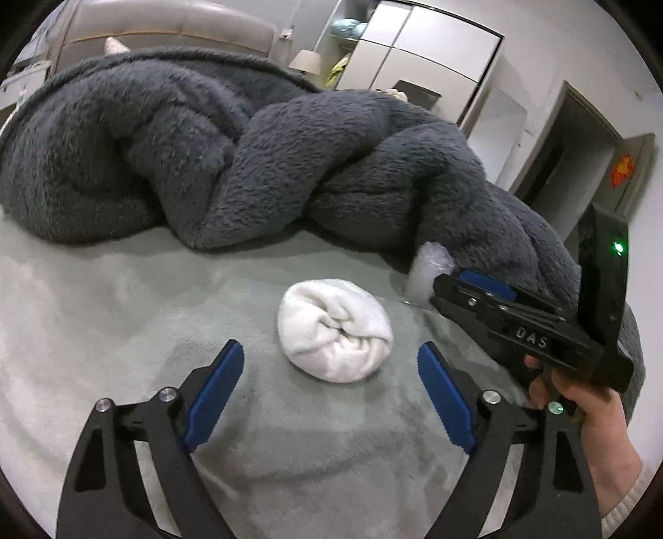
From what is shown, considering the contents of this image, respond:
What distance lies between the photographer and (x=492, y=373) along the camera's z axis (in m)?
0.20

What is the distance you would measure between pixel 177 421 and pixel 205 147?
172mm

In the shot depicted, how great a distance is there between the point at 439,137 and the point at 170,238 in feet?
0.79

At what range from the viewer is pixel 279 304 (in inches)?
6.98

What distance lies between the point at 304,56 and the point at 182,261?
2.27 m

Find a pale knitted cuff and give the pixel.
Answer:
(626, 502)

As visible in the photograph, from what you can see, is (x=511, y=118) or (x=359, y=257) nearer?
(x=359, y=257)

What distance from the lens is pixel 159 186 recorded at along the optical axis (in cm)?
14.5

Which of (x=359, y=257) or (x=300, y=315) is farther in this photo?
(x=359, y=257)

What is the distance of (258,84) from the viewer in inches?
9.94

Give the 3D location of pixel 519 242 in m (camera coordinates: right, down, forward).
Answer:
(0.200, -0.034, 0.213)

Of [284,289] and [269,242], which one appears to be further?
[269,242]

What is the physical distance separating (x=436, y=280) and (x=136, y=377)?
213 millimetres

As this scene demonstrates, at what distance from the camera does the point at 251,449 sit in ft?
0.32

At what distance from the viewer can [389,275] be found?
260 mm

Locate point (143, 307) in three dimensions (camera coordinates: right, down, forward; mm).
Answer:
(-117, 21, 128)

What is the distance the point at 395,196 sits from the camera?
0.661 feet

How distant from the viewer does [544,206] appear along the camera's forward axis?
295.3cm
